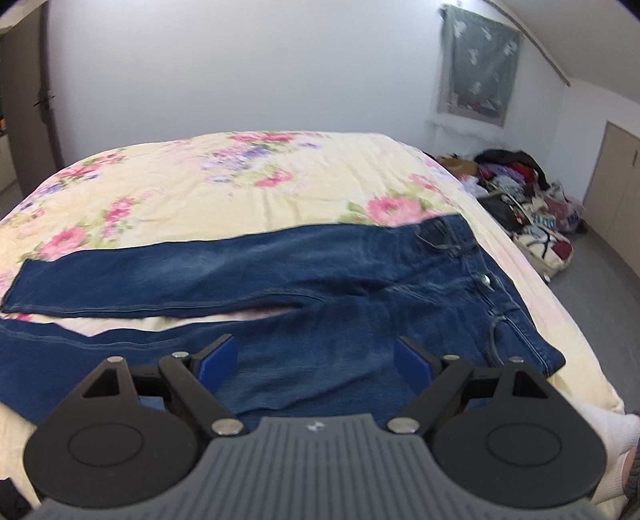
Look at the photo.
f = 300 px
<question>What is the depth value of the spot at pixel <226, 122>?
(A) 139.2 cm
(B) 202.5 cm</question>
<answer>(B) 202.5 cm</answer>
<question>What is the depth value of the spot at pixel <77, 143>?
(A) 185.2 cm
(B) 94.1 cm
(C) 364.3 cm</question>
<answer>(A) 185.2 cm</answer>
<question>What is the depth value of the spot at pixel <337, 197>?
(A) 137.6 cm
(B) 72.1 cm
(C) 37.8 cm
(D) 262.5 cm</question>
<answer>(B) 72.1 cm</answer>
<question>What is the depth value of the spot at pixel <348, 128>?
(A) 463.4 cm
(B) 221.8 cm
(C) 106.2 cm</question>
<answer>(B) 221.8 cm</answer>
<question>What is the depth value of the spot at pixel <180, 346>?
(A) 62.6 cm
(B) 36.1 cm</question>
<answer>(B) 36.1 cm</answer>
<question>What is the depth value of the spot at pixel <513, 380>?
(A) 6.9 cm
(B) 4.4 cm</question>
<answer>(A) 6.9 cm</answer>
